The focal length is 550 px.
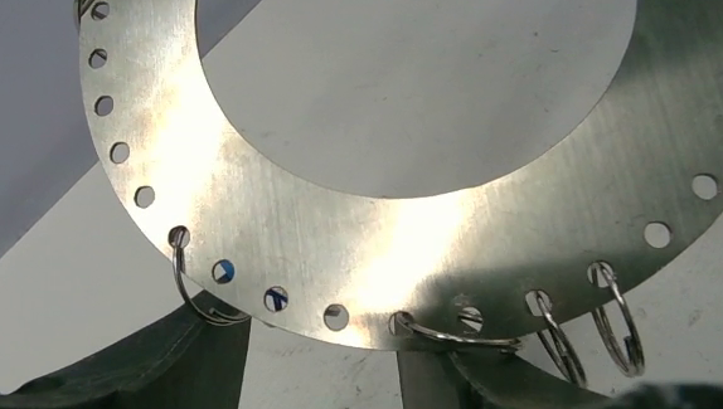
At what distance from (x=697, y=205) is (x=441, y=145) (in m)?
0.32

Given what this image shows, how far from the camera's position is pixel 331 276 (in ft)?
0.32

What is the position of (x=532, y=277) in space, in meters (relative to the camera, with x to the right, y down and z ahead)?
(0.029, 0.012, 0.093)

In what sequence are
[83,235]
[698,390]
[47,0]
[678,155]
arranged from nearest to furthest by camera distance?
1. [698,390]
2. [678,155]
3. [83,235]
4. [47,0]

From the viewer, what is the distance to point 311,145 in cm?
46.5

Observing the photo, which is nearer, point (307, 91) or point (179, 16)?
point (179, 16)

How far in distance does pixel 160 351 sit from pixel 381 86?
420mm

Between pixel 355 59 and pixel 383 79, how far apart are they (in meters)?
0.05

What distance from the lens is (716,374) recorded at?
0.840 ft

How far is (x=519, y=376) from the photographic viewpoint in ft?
0.26

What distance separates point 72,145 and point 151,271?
0.26 meters

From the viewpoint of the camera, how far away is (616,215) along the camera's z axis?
3.65 inches

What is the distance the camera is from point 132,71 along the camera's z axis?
0.11m

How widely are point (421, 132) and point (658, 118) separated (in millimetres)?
335

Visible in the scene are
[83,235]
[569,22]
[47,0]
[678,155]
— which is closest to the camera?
[678,155]

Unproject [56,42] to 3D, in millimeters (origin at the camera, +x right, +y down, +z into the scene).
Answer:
(-317, -168, 553)

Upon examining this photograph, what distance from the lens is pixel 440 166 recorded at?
39.8cm

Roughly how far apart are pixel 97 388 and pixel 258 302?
1.35 inches

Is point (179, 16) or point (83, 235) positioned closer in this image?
point (179, 16)

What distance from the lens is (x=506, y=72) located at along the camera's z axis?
1.434ft

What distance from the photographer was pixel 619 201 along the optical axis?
0.306ft

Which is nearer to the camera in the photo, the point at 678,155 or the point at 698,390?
the point at 698,390

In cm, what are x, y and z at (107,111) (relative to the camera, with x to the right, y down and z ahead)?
(-5.2, -1.9, 10.9)
